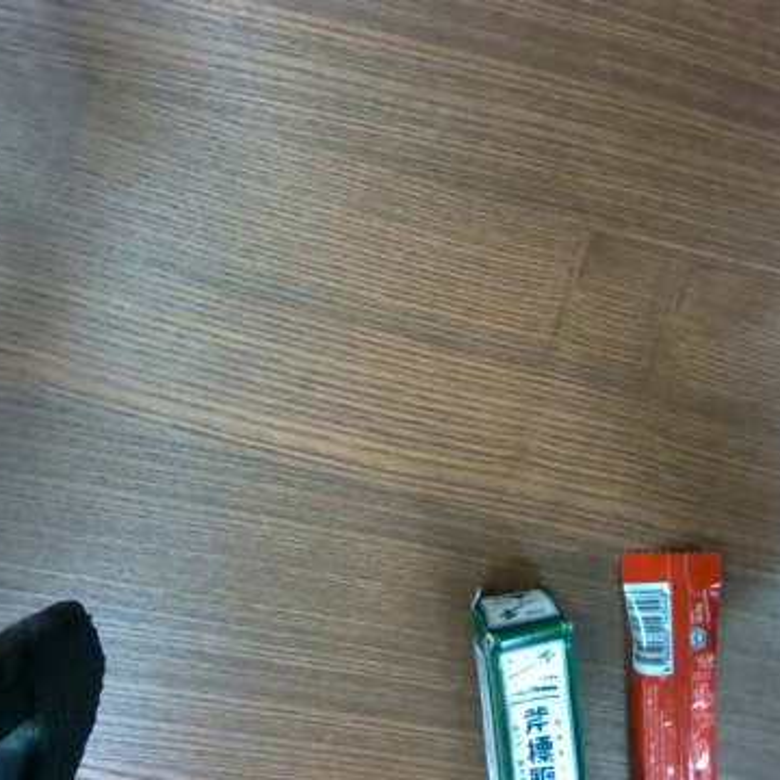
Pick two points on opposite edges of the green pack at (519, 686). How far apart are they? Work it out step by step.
Actual size ≈ 3.0 cm
Edges: (483, 690), (575, 681)
Size in pixels = √((575 − 483)² + (690 − 681)²) = 92 px
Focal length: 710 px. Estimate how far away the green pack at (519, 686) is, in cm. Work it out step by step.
Distance from the camera = focal length × actual size ÷ size in pixels = 710 × 3.0 ÷ 92 = 23.2 cm
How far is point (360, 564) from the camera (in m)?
0.24
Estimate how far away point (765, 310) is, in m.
0.25
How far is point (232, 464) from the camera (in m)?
0.23
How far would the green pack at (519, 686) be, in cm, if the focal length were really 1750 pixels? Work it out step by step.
Distance from the camera = focal length × actual size ÷ size in pixels = 1750 × 3.0 ÷ 92 = 57.1 cm
